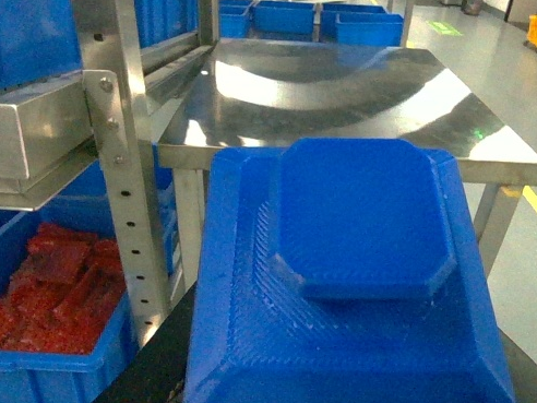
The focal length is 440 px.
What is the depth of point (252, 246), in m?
0.067
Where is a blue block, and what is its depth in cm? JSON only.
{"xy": [344, 312], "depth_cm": 6.2}
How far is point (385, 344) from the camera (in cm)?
6.0
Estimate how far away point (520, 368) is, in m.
0.066
